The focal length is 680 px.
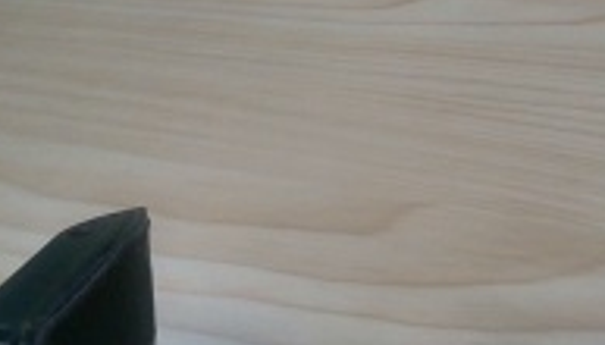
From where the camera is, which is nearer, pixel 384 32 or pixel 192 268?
pixel 192 268

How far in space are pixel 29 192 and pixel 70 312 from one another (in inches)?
4.82

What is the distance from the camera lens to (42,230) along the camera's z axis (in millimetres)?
175

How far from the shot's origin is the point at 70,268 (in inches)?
3.15

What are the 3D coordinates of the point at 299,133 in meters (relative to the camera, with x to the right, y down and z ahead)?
(-0.001, -0.011, 0.194)

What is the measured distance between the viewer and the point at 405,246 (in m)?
0.16

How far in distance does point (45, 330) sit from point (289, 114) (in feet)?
0.45

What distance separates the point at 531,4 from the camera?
0.23m

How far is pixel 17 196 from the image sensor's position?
184 mm

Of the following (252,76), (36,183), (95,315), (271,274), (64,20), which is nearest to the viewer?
(95,315)

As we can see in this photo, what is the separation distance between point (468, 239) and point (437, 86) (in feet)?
0.19

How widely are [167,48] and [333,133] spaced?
0.07 meters

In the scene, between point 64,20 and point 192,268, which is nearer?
point 192,268

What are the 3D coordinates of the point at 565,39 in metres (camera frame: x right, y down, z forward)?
(0.085, -0.043, 0.218)

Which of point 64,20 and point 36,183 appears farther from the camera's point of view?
point 64,20

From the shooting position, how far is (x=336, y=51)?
0.725 ft

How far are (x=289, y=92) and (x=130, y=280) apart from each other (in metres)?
0.13

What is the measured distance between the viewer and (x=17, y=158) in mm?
195

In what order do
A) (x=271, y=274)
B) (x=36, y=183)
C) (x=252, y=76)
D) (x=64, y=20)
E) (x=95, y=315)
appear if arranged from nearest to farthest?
(x=95, y=315) → (x=271, y=274) → (x=36, y=183) → (x=252, y=76) → (x=64, y=20)

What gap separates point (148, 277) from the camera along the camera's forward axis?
0.10 meters

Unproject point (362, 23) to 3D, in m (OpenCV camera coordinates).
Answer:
(0.020, -0.049, 0.231)

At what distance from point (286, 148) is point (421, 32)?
0.07 meters

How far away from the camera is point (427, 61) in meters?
0.21
